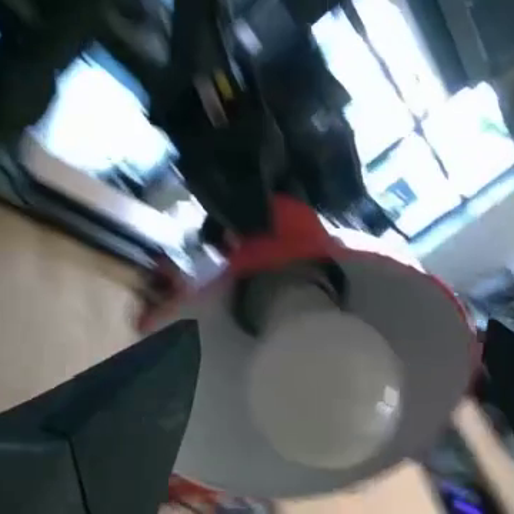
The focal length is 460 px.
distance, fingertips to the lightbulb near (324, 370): 7.3 cm.
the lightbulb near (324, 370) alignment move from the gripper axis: 0.2 cm to the left, 4.7 cm down.
